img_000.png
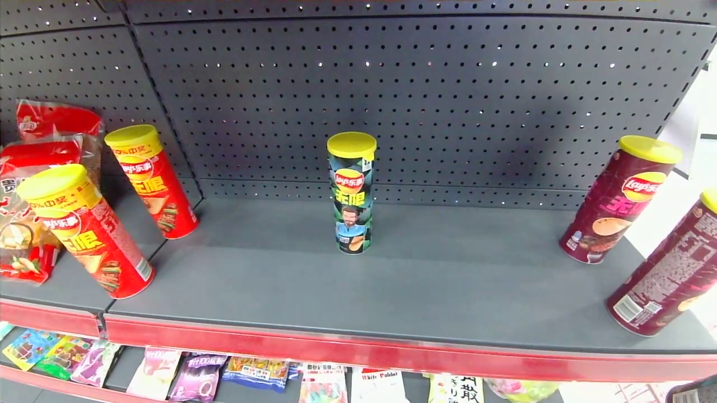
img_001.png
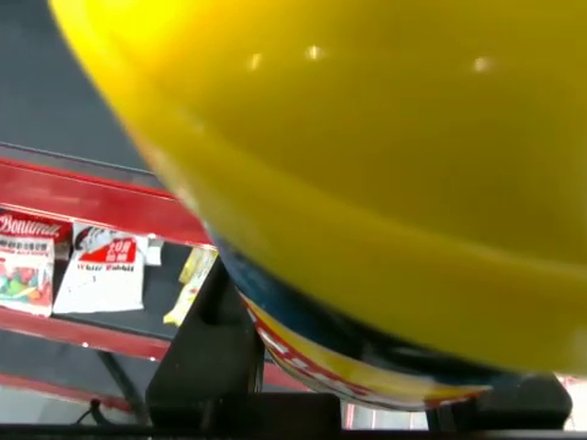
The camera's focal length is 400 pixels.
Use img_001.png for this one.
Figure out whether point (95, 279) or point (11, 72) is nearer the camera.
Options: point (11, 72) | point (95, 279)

point (11, 72)

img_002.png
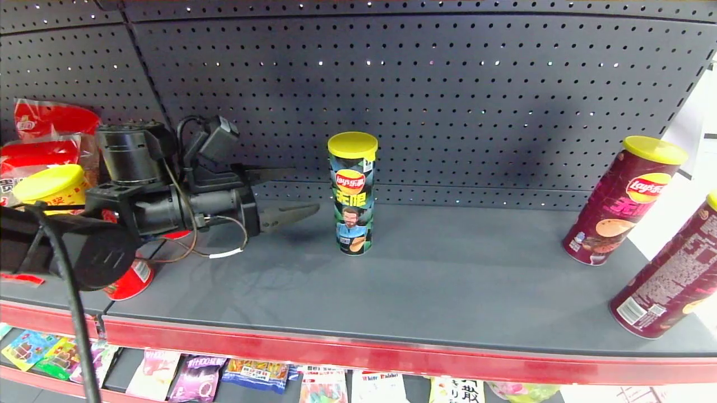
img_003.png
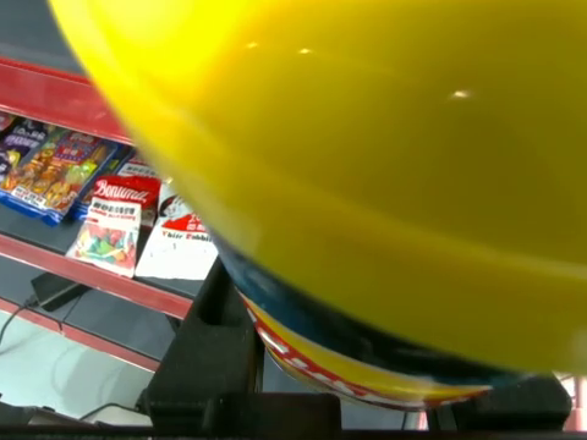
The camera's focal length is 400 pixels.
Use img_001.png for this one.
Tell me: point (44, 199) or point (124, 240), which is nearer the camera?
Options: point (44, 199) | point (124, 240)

point (44, 199)

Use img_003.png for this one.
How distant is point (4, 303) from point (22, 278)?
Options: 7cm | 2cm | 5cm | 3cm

7cm

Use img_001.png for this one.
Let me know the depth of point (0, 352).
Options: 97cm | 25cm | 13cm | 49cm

97cm

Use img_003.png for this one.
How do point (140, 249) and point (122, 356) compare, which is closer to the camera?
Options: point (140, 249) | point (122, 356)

point (140, 249)

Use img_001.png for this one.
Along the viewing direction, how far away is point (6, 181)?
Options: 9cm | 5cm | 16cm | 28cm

28cm

